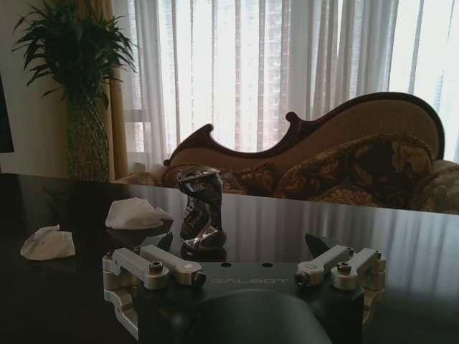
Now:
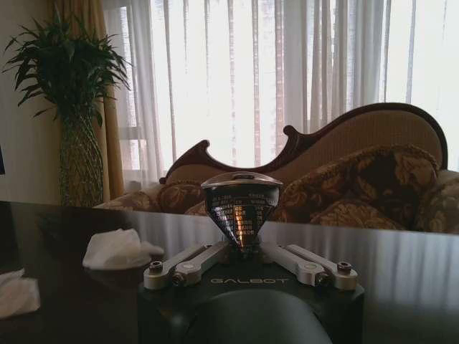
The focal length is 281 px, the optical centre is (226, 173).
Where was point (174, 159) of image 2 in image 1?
[178, 142]
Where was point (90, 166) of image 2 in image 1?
[96, 147]
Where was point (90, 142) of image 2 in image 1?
[96, 124]
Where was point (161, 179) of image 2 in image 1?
[165, 161]
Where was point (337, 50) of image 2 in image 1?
[343, 38]
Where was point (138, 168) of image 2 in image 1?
[142, 150]
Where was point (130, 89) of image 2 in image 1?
[136, 72]
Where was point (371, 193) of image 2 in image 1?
[367, 179]
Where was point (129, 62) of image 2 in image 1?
[135, 44]
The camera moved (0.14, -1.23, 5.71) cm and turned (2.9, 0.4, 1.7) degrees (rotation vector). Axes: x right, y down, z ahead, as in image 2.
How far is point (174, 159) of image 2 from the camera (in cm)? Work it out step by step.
In image 1: (178, 142)
Lens distortion: small
Corrected for the turn = (178, 142) rotated by (-2.9, -0.4, -1.7) degrees = (175, 158)
Shift in x = 175 - 174 = 1 px, too small to triangulate
Depth ~ 255.3 cm
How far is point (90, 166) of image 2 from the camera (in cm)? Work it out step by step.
In image 1: (96, 147)
Lens distortion: small
Corrected for the turn = (96, 147) rotated by (-2.9, -0.4, -1.7) degrees = (94, 165)
Shift in x = 94 - 90 = 4 px, too small to triangulate
Depth ~ 205.6 cm
